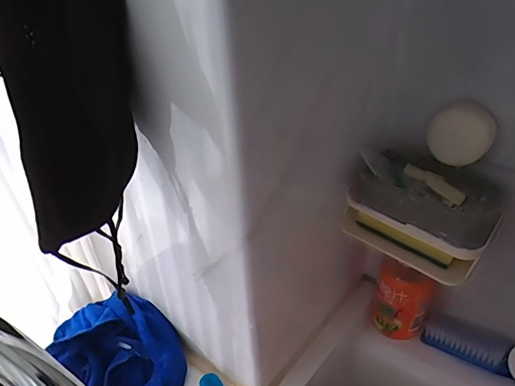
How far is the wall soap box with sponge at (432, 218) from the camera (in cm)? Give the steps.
Edges: (355, 173), (489, 243)
Actual span ≈ 14.5 cm
Span in the image = √((489 − 355)² + (243 − 173)²) = 151 px
Focal length ≈ 430 px
Depth = focal length × actual span ÷ span in the image = 430 × 14.5 ÷ 151 = 41.3 cm
